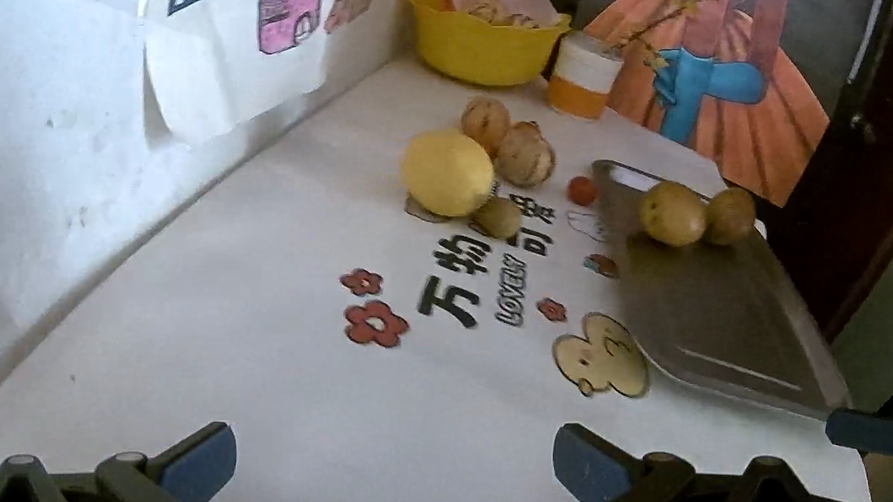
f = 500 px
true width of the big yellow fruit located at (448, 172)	5.8 cm.
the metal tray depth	30.7 cm.
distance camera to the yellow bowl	51.2 cm.
